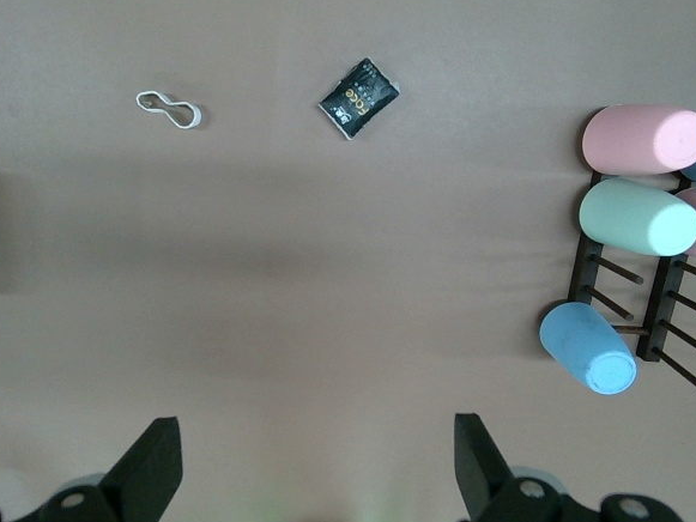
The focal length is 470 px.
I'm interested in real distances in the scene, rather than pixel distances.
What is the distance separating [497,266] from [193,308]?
1.292 ft

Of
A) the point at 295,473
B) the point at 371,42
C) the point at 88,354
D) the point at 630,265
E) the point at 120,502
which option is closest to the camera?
the point at 120,502

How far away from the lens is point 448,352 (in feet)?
2.030

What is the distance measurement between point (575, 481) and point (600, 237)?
0.381 meters

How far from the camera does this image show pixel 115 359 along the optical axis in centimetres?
62.5

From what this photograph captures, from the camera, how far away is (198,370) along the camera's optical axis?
2.064 feet

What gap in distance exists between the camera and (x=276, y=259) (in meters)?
0.584

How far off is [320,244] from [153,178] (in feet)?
0.708

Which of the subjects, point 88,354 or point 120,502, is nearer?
point 120,502

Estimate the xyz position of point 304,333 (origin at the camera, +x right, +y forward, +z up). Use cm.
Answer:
(-5.7, 61.3, -9.5)

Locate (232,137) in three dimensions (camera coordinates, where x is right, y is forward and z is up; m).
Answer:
(-0.135, 0.542, 0.146)

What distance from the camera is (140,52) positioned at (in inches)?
20.28

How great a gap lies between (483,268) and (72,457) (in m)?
0.640

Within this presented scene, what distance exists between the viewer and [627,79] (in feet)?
1.698

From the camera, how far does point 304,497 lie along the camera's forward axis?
689 millimetres

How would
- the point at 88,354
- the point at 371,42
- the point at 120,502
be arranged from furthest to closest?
the point at 88,354, the point at 371,42, the point at 120,502

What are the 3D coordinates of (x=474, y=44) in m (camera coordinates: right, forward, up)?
(0.142, 0.511, 0.242)

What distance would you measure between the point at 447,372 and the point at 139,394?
42.4 centimetres

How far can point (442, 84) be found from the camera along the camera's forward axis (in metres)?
0.524

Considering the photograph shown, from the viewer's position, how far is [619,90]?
1.709 feet

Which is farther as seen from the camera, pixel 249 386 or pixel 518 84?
pixel 249 386

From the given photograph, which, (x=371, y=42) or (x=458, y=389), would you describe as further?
(x=458, y=389)

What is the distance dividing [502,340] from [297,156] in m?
0.356
